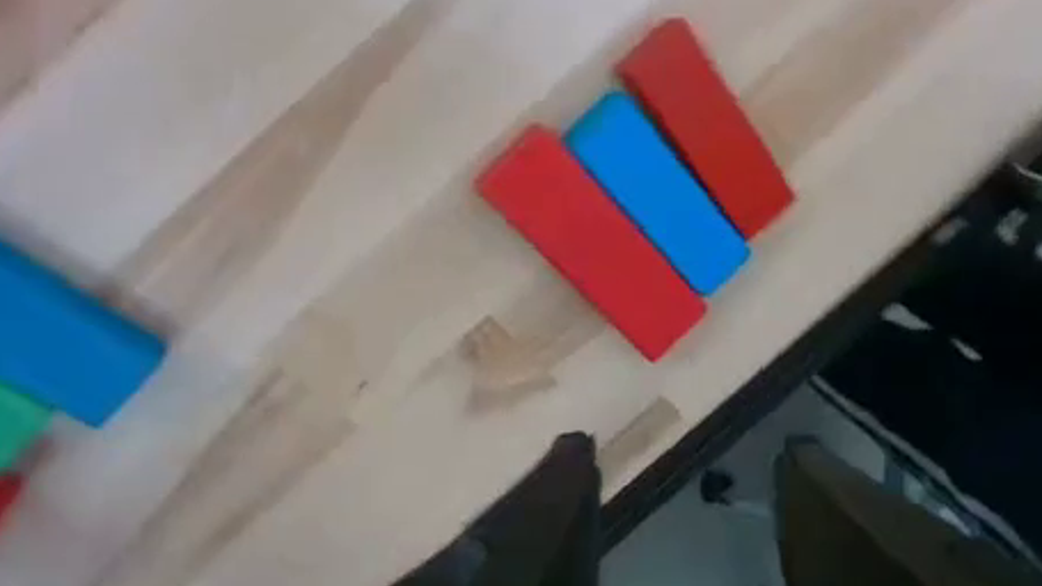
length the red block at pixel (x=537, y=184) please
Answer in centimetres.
8.9 cm
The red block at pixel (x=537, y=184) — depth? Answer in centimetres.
23.1 cm
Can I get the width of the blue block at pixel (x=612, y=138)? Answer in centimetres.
2.4 cm
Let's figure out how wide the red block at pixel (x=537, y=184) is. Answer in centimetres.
2.8 cm
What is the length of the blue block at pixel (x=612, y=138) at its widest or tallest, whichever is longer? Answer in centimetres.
7.6 cm
